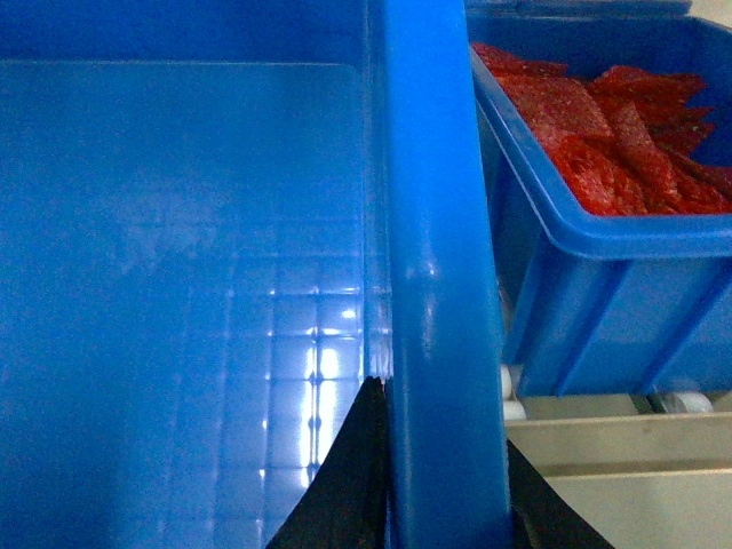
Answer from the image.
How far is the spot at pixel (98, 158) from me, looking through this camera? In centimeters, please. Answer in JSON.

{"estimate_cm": 26}

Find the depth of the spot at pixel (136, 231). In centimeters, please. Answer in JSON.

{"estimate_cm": 24}

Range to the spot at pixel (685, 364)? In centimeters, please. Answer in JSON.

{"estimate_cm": 31}

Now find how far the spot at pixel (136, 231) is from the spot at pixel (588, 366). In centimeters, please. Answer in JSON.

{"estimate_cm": 30}

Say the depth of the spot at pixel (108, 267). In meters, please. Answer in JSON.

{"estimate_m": 0.24}

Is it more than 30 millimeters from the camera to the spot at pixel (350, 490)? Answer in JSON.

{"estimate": true}

